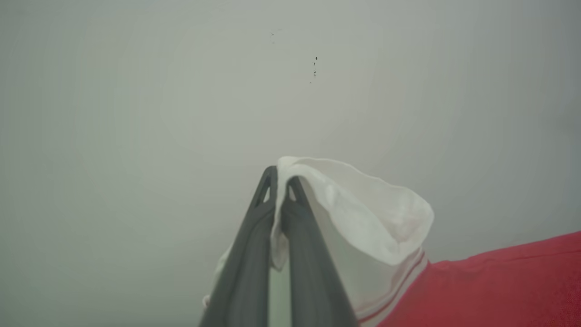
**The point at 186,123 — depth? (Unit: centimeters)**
Estimated at 39.2 centimeters.

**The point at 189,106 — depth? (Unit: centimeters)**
Estimated at 38.3 centimeters.

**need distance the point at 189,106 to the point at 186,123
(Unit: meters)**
Just about 0.030 meters.

